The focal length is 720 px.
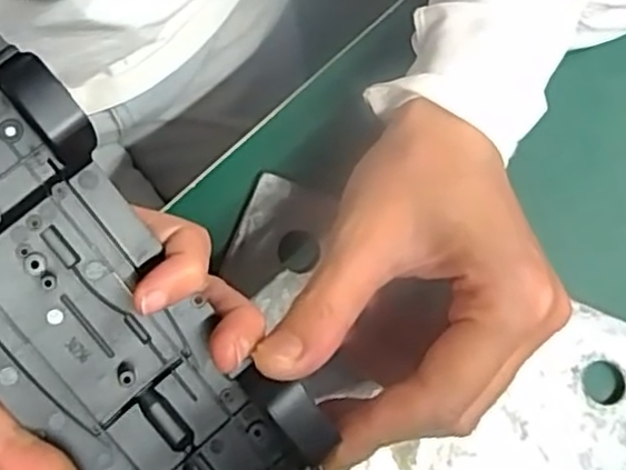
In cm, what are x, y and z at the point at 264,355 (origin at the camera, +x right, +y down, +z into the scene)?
(-1.6, 3.6, 23.4)

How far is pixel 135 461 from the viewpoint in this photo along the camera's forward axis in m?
0.241

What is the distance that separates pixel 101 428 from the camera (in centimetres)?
23.7

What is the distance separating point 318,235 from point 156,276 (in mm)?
112

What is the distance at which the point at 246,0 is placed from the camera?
1.550 feet

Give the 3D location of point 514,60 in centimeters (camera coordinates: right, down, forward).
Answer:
(8.1, -7.3, 29.6)

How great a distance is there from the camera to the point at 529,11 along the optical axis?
30.4 centimetres

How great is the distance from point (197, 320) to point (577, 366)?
0.583ft

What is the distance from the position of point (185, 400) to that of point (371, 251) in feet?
0.259

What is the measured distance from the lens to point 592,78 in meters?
0.365

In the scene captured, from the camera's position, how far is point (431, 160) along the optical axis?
0.864 ft

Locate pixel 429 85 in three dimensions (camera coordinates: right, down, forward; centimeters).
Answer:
(4.4, -5.9, 27.7)

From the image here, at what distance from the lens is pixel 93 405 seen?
236 mm

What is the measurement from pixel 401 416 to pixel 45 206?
0.132 metres

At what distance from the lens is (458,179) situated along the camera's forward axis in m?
0.261

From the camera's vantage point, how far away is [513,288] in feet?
0.787

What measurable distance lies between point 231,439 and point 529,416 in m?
0.139
